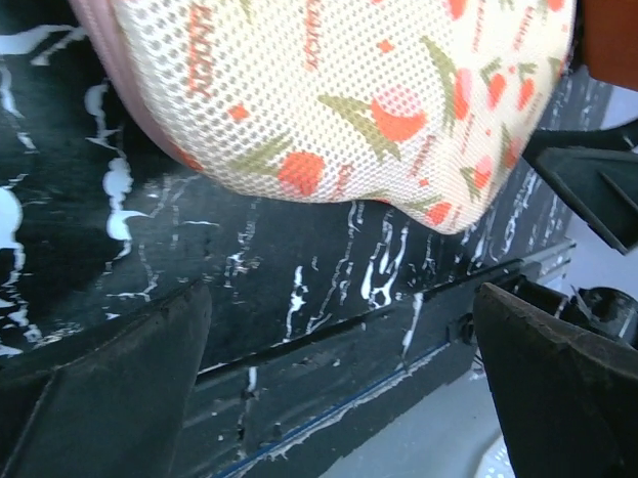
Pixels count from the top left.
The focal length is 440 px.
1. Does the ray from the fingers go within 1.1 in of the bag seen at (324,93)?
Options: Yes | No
No
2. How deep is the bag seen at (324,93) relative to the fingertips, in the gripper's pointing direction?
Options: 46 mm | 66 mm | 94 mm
46 mm
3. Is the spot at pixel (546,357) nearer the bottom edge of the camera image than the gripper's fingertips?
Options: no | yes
yes
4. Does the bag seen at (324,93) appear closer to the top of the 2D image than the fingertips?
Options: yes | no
yes
